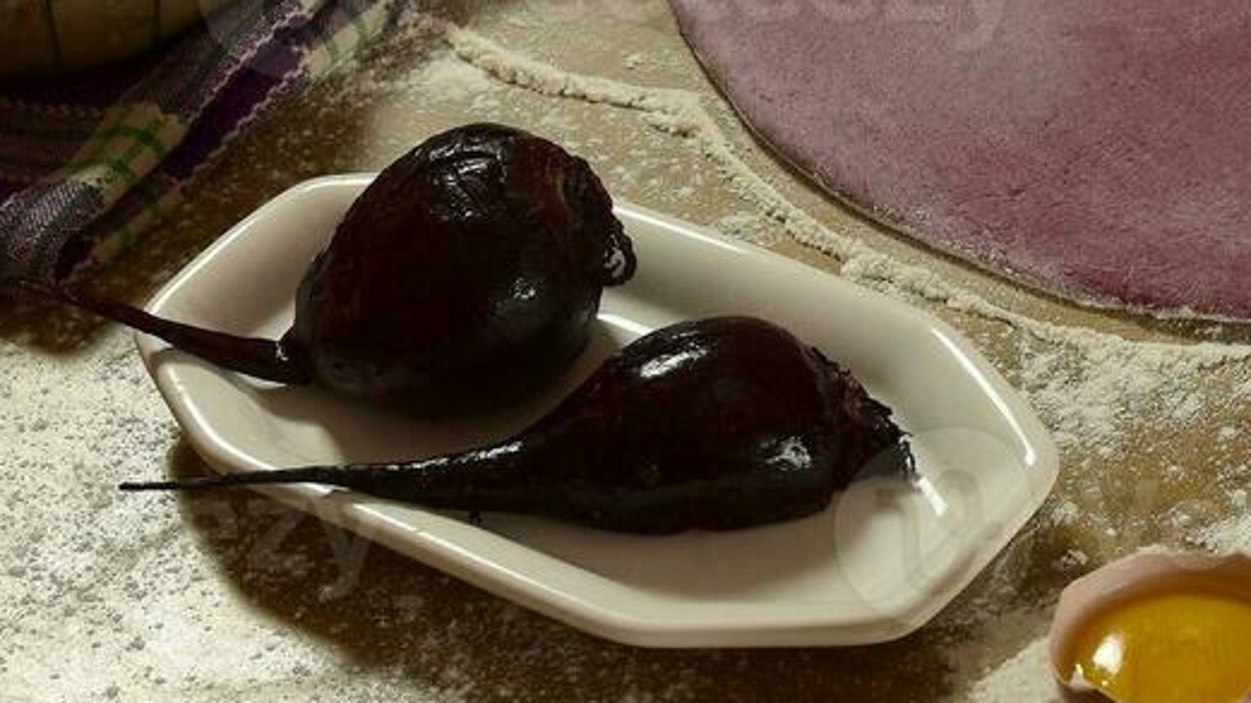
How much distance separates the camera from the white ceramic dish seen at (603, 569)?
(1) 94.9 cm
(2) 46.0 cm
1
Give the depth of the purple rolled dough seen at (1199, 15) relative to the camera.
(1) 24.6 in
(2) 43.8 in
2
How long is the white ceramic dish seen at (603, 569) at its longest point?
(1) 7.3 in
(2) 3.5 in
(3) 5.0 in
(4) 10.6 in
1
